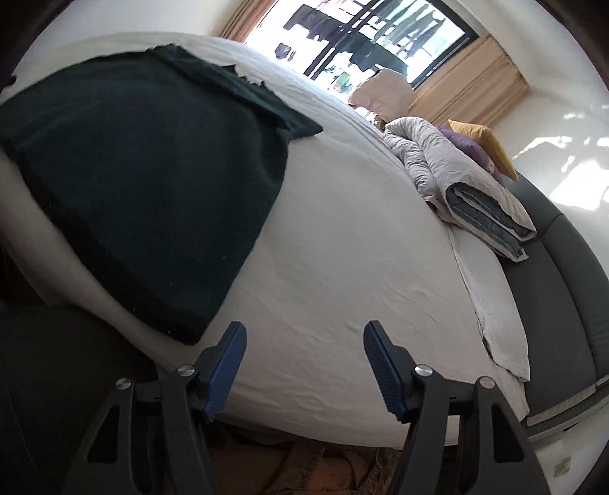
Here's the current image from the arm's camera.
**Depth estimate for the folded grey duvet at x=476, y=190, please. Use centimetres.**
74.5 centimeters

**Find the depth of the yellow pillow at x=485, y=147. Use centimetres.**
86.2 centimeters

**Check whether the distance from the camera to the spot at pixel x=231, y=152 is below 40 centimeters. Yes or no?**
yes

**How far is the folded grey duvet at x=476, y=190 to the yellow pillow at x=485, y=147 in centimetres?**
44.1 centimeters

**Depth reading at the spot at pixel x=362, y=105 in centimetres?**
179.6 centimeters

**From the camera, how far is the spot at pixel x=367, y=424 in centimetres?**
16.8 centimeters

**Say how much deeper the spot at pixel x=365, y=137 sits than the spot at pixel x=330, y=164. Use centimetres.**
42.1 centimeters

